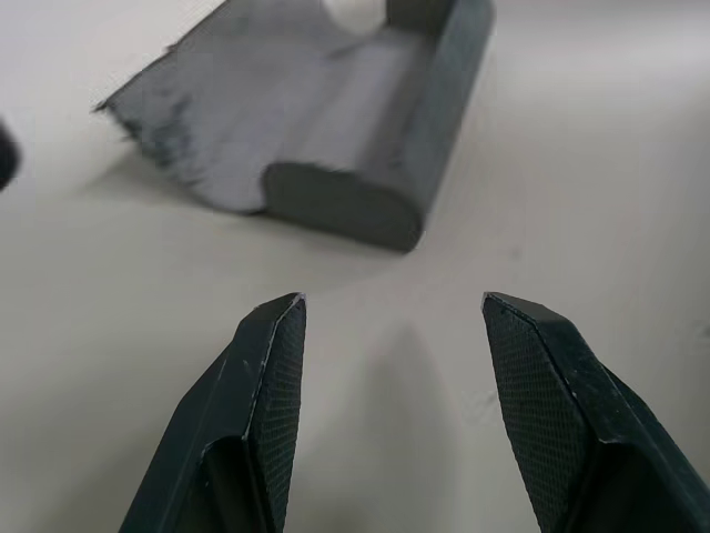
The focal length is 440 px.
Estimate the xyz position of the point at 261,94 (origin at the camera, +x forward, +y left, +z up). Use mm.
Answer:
(199, 42, 79)

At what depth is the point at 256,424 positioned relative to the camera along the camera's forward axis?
0.063 m

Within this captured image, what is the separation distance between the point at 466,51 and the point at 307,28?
0.286 ft

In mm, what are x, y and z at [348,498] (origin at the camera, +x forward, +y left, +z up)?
(97, 1, -51)

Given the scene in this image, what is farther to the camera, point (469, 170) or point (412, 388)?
point (469, 170)

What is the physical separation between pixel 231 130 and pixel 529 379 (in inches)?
6.31

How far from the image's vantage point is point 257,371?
68 millimetres

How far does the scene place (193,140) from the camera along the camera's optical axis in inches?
6.83

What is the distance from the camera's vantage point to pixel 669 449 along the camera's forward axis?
0.058m

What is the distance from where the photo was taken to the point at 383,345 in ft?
0.416

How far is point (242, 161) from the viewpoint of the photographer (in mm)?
180

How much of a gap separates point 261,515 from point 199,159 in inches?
5.70

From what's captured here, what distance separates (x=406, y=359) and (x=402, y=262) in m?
0.036

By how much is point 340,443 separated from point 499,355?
4.4 centimetres

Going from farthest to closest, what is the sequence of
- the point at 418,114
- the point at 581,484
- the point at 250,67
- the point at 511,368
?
the point at 250,67, the point at 418,114, the point at 511,368, the point at 581,484

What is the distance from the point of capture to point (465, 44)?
0.188 meters

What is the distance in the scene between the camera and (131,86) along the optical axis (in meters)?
0.151

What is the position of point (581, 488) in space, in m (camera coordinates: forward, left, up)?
(0.062, -0.032, -0.031)

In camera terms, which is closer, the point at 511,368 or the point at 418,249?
the point at 511,368

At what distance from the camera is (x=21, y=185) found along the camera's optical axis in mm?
180

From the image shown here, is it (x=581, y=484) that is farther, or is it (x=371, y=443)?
(x=371, y=443)

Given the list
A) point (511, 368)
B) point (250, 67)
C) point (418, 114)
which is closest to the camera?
point (511, 368)

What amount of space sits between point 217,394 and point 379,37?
0.747 ft
